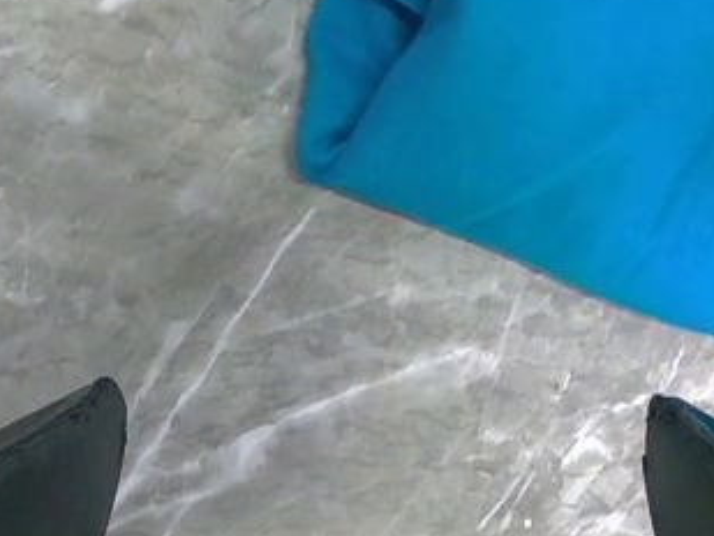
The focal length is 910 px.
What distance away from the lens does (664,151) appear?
298 millimetres

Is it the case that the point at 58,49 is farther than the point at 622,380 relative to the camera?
No

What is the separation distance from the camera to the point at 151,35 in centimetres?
23.6

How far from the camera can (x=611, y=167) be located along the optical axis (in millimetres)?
287

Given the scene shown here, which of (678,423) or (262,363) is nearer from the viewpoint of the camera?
(678,423)

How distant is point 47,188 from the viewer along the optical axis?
23.2 centimetres

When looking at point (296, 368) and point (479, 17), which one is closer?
point (479, 17)

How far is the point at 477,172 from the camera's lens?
26.7cm

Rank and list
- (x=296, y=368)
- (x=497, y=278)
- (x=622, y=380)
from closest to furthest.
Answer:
(x=296, y=368) < (x=497, y=278) < (x=622, y=380)

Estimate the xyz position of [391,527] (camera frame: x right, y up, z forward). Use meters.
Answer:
(0.012, -0.089, 0.305)

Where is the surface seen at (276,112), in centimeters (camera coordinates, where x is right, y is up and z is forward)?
(-2.2, 4.3, 25.5)

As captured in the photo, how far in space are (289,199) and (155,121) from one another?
4.4 centimetres

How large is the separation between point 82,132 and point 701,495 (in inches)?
6.94

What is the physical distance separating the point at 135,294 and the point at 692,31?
0.197 metres

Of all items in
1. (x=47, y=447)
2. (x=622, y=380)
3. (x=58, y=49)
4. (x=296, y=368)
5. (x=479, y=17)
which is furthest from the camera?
(x=622, y=380)

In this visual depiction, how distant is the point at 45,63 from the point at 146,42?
25mm

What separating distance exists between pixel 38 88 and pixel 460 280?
14.0 centimetres

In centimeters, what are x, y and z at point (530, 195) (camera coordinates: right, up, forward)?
(5.4, 2.2, 27.7)

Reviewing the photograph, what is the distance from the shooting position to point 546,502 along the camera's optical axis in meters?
0.337

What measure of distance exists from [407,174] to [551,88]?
5.2 cm

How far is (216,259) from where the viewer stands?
0.842 feet

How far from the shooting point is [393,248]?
0.282m

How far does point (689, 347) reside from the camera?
354 millimetres
